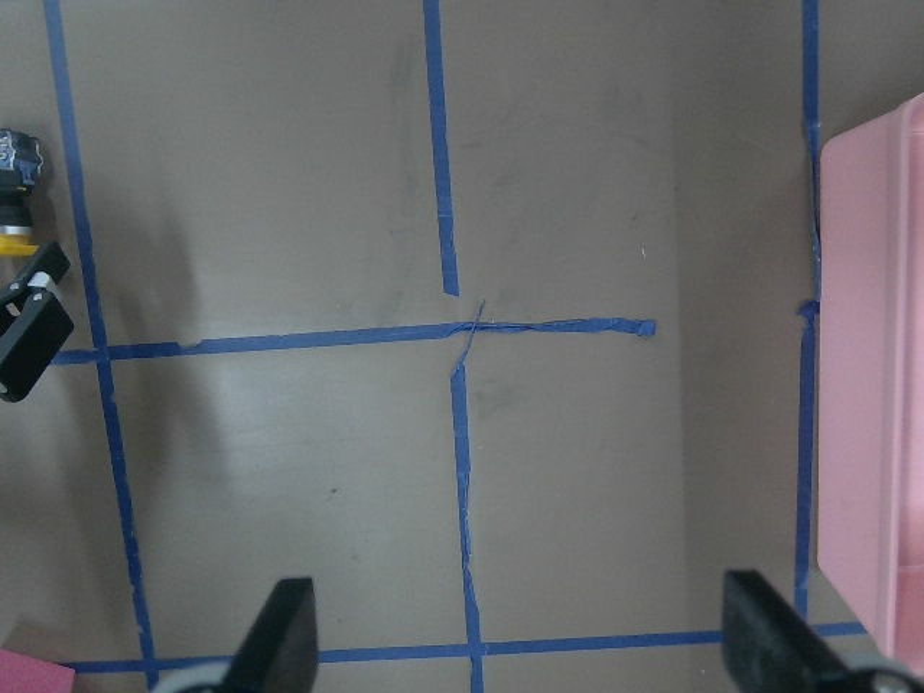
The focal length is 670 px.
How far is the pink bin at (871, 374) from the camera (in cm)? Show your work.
Physical span ≈ 29.9 cm
Edges: (871, 121), (871, 634)
Span in pixels = 634 − 121 = 513 px
Depth = focal length × physical span / span in pixels = 670 × 29.9 / 513 = 39.1 cm
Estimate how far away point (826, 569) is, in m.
0.46
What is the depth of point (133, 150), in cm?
43.9
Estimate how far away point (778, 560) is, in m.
0.48
